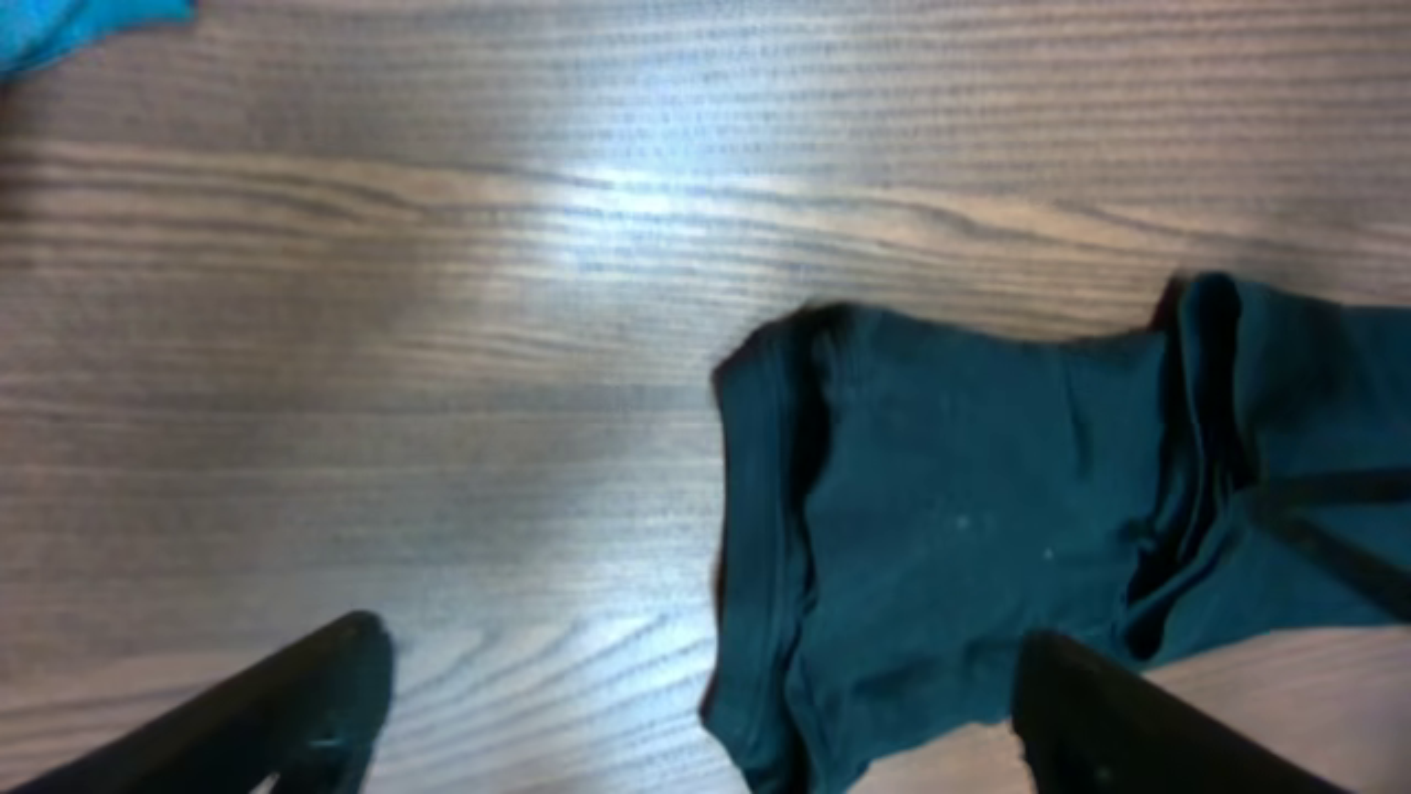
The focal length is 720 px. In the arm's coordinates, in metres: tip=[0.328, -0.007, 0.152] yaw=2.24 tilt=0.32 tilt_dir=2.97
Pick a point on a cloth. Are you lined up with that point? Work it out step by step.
Cloth: pixel (993, 488)
Going straight down, the gripper lands at: (592, 385)
Offset right in the image ≈ 0.155 m
Offset up in the image ≈ -0.046 m
Image right, in the arm's axes = (cos(yaw), sin(yaw)) = (cos(2.24), sin(2.24)) = (-0.620, 0.784)
Image up, in the arm's axes = (-sin(yaw), cos(yaw)) = (-0.784, -0.620)
Move = offset right × image right + offset up × image up = 0.155 × (-0.620, 0.784) + (-0.046) × (-0.784, -0.620) = (-0.060, 0.150) m
New position = tip + move = (0.328, -0.007) + (-0.060, 0.150) = (0.268, 0.143) m
Length of the move = √((-0.060)² + 0.150²) = 0.162 m
Lined up (within 0.02 m)? 0.162 ≥ 0.02, so no
